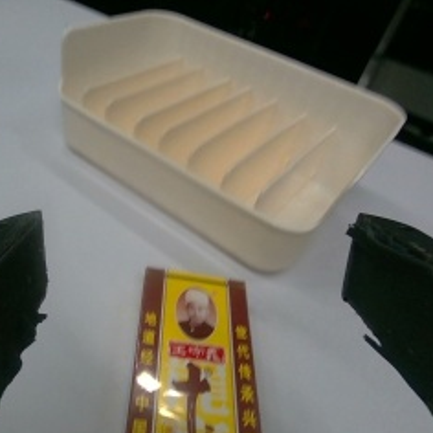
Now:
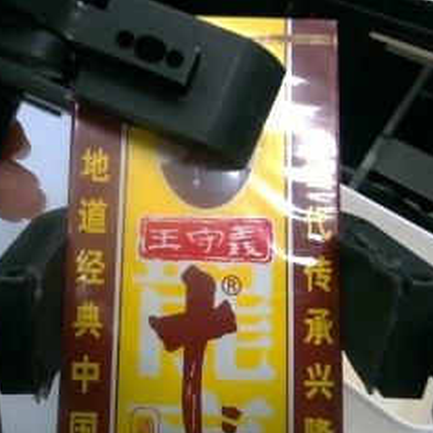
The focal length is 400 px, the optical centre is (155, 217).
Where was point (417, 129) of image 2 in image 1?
[412, 46]
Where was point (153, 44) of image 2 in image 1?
moved
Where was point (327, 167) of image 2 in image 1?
moved
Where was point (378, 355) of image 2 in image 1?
on the gripper
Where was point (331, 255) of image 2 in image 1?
moved
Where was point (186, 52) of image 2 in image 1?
moved
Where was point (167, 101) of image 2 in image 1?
moved
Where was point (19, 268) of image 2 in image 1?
on the gripper
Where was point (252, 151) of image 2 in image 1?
moved
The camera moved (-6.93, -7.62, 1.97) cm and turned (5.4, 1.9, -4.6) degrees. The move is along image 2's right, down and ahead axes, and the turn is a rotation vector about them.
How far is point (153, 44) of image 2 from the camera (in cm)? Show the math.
Same point in image 1: it moved, so can't triangulate
Depth ≈ 7.9 cm
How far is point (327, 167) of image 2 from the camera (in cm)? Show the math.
Same point in image 1: it moved, so can't triangulate
Depth ≈ 7.9 cm
